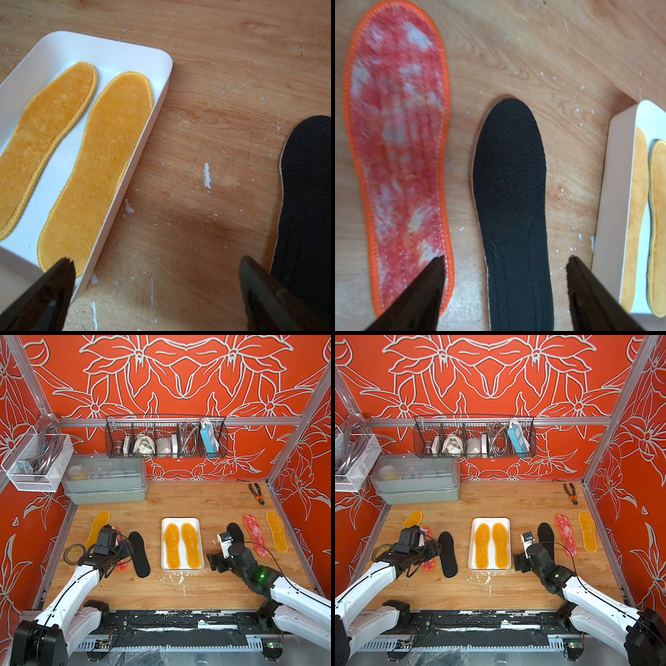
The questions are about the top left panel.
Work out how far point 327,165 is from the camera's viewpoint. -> about 8.0 inches
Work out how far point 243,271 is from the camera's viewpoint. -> about 3.8 inches
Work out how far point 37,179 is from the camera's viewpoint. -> about 7.7 inches
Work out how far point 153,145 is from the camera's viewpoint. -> about 8.7 inches
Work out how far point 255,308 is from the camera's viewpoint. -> about 3.4 inches
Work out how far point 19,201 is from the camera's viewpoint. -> about 7.3 inches
